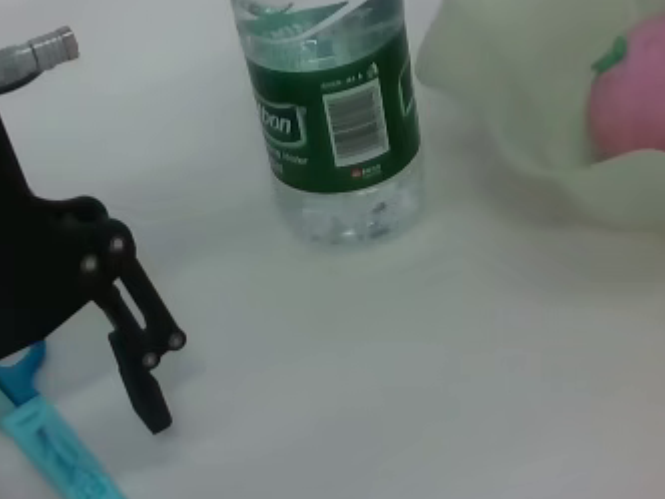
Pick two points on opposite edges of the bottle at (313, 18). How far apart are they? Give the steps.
Actual size ≈ 5.8 cm
Edges: (237, 28), (404, 7)
Size in pixels = √((404 - 237)² + (28 - 7)²) = 168 px
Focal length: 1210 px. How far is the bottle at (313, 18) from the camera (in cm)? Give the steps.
Distance = focal length · actual size / size in pixels = 1210 · 5.8 / 168 = 41.8 cm
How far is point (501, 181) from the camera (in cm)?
48.0
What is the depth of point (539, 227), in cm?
45.3
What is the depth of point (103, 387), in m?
0.438
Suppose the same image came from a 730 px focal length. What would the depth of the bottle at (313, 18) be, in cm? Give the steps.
Distance = focal length · actual size / size in pixels = 730 · 5.8 / 168 = 25.2 cm
